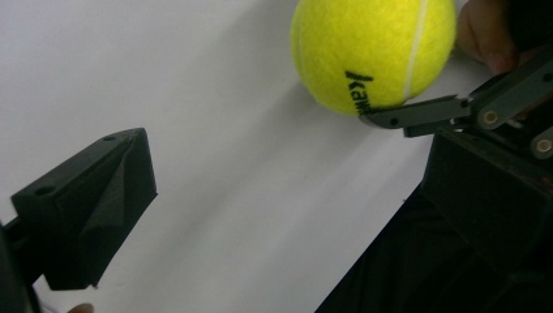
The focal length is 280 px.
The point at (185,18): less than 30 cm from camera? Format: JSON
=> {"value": true}
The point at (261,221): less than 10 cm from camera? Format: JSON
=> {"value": false}
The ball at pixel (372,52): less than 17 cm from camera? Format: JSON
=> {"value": true}
